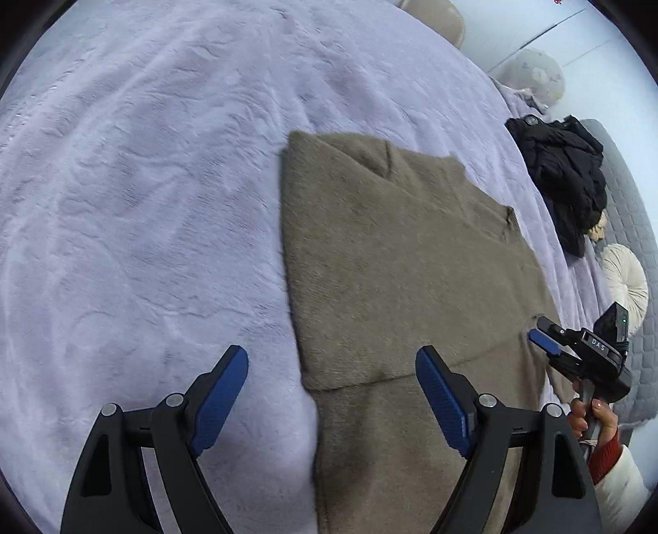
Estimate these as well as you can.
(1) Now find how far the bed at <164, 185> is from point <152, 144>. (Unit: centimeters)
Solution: Around 3.0 cm.
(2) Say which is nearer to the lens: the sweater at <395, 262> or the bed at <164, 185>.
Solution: The bed.
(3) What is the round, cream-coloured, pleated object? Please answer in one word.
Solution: Cushion
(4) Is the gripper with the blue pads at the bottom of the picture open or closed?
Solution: The gripper is open.
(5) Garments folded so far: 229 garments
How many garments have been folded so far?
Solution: So far, 229 garments have been folded.
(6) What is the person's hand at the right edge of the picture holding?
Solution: A hand-held gripper
